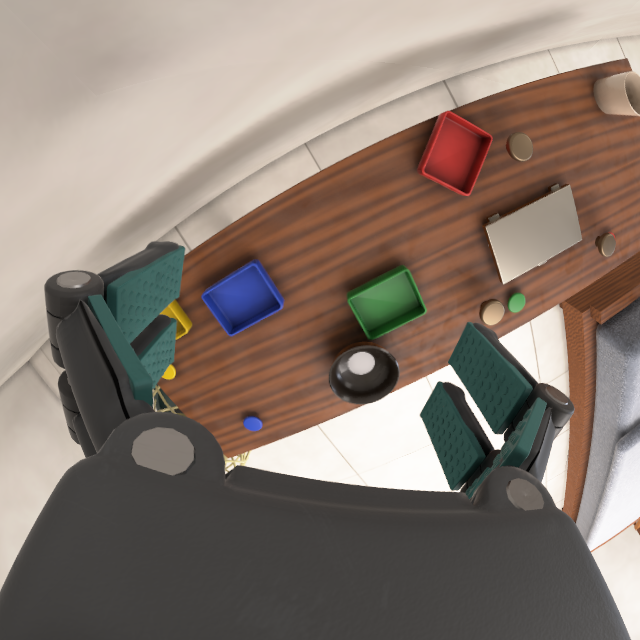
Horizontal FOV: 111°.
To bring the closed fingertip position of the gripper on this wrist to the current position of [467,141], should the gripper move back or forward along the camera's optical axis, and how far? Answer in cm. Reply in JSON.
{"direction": "forward", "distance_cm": 25.8}

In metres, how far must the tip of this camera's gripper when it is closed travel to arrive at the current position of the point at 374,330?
0.39

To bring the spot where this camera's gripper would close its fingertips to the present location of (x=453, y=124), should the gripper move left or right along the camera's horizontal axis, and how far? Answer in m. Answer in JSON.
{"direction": "right", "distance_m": 0.185}

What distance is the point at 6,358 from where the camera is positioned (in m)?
0.72

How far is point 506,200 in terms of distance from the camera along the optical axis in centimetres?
42.4

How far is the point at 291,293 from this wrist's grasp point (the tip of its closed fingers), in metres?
0.36

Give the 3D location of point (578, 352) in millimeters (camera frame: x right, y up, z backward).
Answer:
(1299, -163, -1308)

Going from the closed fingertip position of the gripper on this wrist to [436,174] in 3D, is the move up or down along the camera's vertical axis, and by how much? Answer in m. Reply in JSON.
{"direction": "up", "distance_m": 0.210}

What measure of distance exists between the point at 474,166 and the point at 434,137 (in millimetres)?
77

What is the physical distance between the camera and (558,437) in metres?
1.81

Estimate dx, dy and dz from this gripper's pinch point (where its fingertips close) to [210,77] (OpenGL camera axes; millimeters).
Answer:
(-88, 207, -81)

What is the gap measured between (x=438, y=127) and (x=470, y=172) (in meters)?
0.08

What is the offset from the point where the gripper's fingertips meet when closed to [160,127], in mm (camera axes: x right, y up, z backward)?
(-148, 188, -120)

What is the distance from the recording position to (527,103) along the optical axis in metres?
0.36

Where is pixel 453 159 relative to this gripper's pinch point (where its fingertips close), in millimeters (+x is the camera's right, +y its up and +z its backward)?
(187, 232, -270)

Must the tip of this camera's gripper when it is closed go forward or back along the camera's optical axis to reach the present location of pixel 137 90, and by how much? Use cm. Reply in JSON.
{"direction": "forward", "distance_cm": 3.2}

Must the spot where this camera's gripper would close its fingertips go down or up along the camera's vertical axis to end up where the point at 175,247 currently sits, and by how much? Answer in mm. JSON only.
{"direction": "up", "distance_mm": 34}

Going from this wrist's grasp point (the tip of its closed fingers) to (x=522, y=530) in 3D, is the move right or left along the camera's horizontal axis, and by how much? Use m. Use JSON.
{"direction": "right", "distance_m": 0.030}

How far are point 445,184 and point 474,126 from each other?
0.313 ft

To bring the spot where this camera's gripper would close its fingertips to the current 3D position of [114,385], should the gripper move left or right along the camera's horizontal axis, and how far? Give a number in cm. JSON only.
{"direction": "left", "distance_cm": 3.2}
